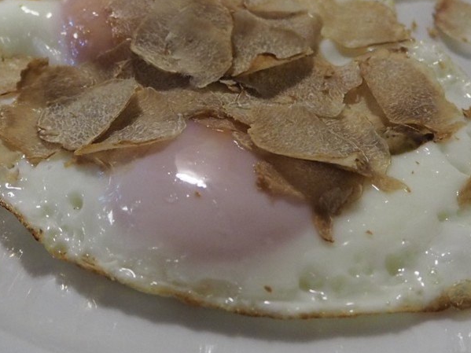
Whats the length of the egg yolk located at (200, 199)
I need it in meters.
about 0.039 metres

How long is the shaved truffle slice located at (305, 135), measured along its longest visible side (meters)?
about 0.028 metres

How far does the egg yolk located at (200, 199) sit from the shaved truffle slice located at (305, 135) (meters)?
about 0.025 metres

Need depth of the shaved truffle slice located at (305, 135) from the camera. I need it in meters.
about 0.176 metres

